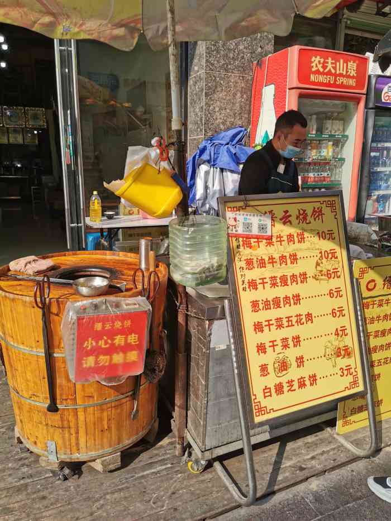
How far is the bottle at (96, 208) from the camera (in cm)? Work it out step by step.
Endpoints: (95, 190), (95, 222)
Actual size ~ 31.5 cm
Size in pixels = 222 - 190 = 32 px
Focal length ~ 410 px
Depth = focal length * actual size / size in pixels = 410 * 31.5 / 32 = 403.6 cm
